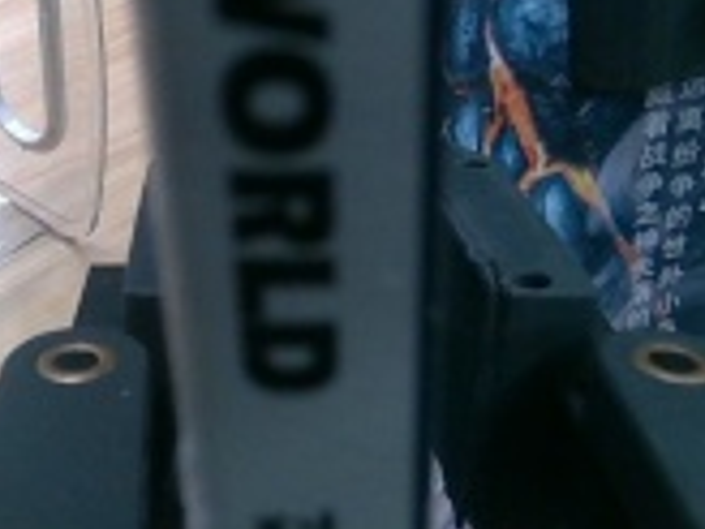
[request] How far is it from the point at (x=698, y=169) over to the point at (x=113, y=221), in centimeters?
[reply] 22.5 centimeters
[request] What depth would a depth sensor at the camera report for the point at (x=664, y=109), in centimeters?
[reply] 15.7 centimeters
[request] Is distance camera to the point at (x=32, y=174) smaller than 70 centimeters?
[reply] yep
